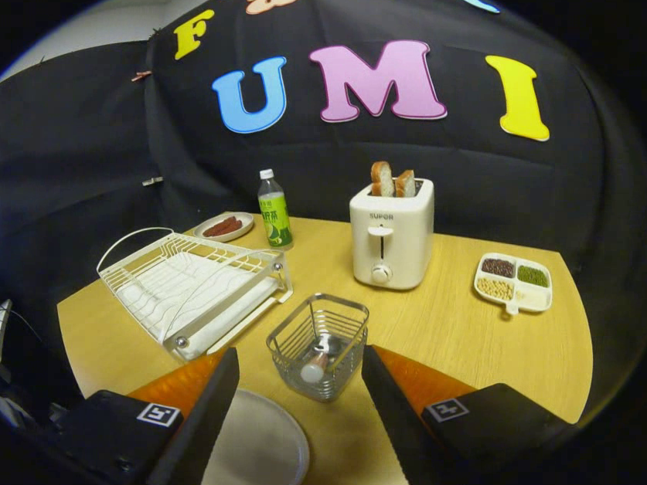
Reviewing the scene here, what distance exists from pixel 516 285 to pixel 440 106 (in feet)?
1.623

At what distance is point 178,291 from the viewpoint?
44.7 cm

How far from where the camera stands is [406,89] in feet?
1.650

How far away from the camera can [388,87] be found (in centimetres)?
51.5

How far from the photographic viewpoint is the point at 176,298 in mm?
425

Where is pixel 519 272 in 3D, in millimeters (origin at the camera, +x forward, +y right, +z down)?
(362, 365, 56)

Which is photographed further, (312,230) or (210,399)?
(312,230)

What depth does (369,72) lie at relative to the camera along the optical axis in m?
0.507

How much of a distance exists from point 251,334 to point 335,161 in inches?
22.29

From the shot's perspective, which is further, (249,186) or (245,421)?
(249,186)

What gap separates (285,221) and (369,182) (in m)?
0.282

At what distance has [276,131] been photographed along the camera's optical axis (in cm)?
71.2

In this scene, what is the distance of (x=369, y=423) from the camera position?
7.64 inches

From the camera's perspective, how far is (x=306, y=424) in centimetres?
20.0

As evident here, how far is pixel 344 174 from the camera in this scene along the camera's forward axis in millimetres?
705

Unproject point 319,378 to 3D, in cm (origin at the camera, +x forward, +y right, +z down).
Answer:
(14.3, -0.1, 10.1)

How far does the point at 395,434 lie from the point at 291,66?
0.857 metres

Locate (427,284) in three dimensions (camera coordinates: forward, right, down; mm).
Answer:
(414, 185, 82)

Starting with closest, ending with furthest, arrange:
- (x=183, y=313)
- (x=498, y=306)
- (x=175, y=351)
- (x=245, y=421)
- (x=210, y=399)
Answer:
(x=210, y=399) → (x=245, y=421) → (x=175, y=351) → (x=498, y=306) → (x=183, y=313)

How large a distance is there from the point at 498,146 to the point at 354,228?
482 millimetres

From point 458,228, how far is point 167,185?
1.179 meters

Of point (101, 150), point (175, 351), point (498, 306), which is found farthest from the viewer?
point (101, 150)
